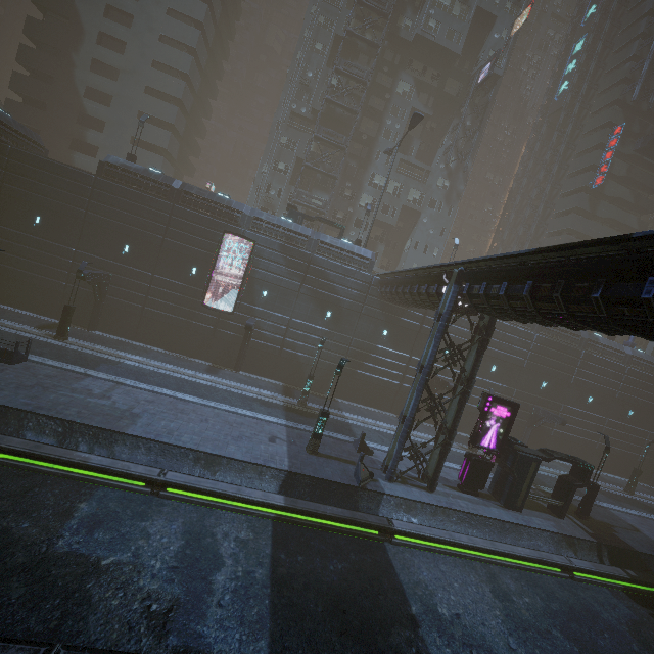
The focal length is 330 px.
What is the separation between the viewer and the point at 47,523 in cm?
1012

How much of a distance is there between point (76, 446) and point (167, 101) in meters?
41.4

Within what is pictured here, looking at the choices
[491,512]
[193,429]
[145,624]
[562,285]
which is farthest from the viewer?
[491,512]

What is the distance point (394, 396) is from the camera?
32094mm

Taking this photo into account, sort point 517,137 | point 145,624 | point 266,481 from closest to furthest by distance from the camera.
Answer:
point 145,624
point 266,481
point 517,137

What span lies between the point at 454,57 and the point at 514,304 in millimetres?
43476

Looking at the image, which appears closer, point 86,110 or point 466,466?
point 466,466

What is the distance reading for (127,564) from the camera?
9664 mm

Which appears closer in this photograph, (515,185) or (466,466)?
(466,466)

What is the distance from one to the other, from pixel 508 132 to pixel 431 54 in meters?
39.6

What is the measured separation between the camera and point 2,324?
21812mm

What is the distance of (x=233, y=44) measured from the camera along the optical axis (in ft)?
213

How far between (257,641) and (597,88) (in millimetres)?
71467

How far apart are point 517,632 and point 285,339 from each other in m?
22.8

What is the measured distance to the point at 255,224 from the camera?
2850 centimetres

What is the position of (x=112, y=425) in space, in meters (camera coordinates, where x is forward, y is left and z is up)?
(14.48, 9.48, -4.37)

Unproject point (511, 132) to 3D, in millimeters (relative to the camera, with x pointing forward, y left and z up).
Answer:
(70875, -39978, 42193)

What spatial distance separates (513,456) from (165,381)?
72.1ft

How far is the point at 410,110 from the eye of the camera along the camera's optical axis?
42.8 m

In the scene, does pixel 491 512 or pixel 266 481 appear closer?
pixel 266 481

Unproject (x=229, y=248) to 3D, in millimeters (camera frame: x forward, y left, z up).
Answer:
(27844, 8310, 6656)

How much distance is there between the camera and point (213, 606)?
9281 mm

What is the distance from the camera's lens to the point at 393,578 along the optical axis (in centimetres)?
1251
